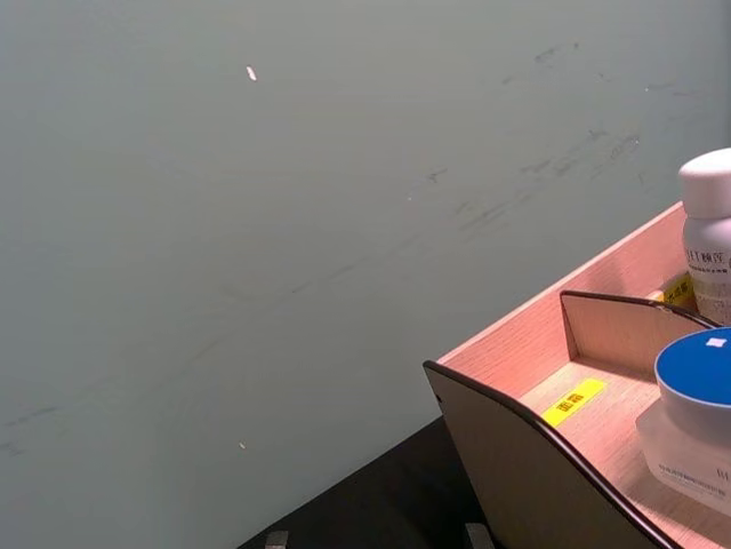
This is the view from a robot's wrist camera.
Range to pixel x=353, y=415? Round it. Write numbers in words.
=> forty-three centimetres
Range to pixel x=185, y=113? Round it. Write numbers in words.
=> thirty-four centimetres
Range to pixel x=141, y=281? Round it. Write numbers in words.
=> thirty-five centimetres
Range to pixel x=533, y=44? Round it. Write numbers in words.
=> forty-two centimetres
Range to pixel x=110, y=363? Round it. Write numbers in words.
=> thirty-five centimetres
